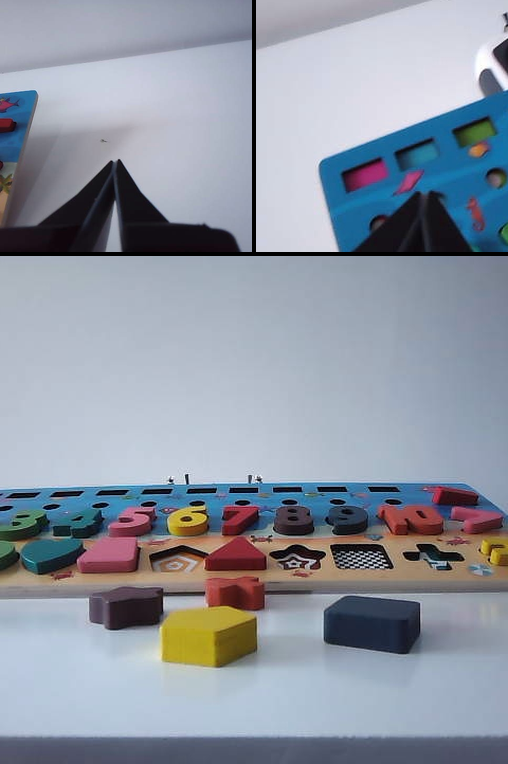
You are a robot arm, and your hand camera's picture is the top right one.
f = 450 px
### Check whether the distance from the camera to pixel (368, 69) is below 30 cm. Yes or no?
no

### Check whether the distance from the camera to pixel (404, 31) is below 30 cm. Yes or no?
no

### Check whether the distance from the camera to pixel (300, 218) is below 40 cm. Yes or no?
yes

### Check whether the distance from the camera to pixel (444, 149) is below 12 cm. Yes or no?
no

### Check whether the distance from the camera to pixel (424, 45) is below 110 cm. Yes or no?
yes

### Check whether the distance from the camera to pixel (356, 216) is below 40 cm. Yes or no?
yes

